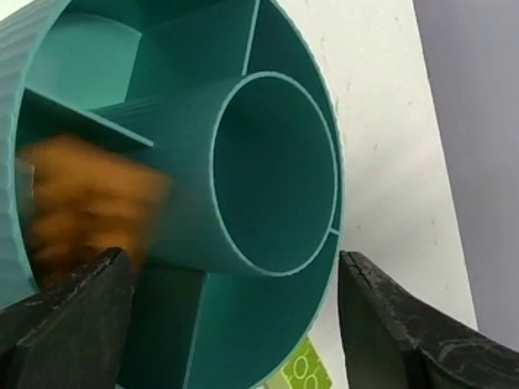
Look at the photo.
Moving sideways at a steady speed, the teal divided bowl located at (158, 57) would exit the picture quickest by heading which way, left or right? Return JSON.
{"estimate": "left"}
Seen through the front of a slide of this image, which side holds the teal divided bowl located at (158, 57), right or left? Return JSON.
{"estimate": "left"}
